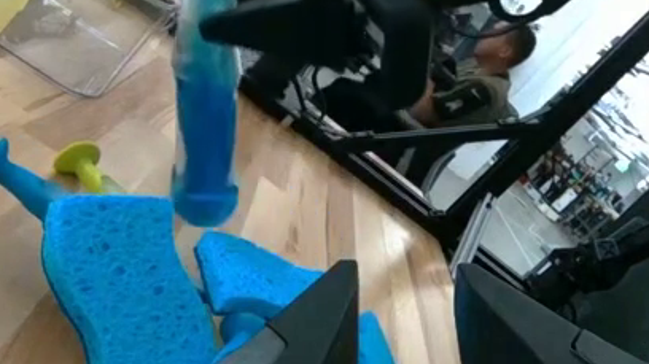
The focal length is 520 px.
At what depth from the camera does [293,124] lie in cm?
81.5

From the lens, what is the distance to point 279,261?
351 millimetres

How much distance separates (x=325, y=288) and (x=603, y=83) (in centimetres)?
75.6

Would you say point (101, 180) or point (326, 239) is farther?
point (326, 239)

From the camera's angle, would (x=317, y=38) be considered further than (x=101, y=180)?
No

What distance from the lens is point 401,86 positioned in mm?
269

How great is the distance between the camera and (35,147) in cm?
34.9

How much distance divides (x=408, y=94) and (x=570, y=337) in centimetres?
21.4

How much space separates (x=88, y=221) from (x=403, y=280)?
454 mm

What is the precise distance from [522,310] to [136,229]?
0.769 feet

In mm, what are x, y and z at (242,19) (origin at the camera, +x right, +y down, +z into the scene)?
(-39, -79, 257)

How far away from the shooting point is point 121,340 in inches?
9.63

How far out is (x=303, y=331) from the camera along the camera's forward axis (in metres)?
0.07

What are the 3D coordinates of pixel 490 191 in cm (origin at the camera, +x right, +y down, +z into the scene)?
(27.2, 1.6, 82.1)

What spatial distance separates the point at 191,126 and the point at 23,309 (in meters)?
0.12

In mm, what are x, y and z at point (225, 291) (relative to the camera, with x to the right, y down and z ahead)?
(-56, 63, 297)

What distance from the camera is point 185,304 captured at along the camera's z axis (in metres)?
0.28

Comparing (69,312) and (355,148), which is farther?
(355,148)

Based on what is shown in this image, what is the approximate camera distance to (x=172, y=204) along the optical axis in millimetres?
302

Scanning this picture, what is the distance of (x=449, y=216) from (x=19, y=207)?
68.3 centimetres

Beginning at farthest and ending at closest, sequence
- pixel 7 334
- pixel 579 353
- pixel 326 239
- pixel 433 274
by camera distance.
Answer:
pixel 433 274
pixel 326 239
pixel 7 334
pixel 579 353

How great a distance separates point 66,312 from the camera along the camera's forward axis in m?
0.24

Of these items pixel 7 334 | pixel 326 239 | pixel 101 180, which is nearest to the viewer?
pixel 7 334
